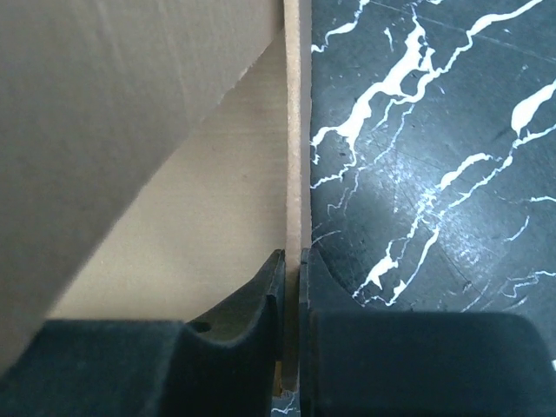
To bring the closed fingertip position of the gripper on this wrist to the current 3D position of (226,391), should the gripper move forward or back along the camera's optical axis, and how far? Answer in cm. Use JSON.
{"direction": "back", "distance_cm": 9.2}

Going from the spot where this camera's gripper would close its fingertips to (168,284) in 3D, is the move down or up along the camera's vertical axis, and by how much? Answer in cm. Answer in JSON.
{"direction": "down", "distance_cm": 1.9}

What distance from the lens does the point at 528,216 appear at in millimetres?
162

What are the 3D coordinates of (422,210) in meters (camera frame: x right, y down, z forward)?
(0.069, 0.001, 0.172)

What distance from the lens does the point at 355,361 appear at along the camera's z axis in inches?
1.22

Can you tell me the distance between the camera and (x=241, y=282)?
0.189 m

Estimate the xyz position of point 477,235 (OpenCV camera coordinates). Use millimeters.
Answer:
(93, 13, 167)

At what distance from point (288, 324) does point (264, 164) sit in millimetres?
87

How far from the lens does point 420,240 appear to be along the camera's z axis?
17.3 cm

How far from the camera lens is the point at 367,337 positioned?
32 millimetres

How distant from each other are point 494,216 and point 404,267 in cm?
4.8

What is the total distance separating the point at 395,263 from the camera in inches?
6.92

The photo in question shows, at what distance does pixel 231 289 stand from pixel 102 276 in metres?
0.068

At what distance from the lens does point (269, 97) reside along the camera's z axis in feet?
0.601

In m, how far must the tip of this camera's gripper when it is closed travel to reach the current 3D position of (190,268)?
0.067

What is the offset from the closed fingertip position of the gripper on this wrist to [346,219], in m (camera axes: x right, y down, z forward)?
(0.027, -0.014, 0.032)

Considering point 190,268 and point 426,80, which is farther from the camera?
point 190,268

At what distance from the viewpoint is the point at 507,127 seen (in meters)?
0.163

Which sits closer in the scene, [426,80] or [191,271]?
[426,80]

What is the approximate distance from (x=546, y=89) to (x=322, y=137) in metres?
0.104

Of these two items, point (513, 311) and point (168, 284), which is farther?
point (168, 284)

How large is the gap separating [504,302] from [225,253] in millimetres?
135

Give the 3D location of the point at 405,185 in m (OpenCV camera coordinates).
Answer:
(0.061, -0.011, 0.174)

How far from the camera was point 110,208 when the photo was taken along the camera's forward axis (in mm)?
70

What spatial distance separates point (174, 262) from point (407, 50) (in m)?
0.153
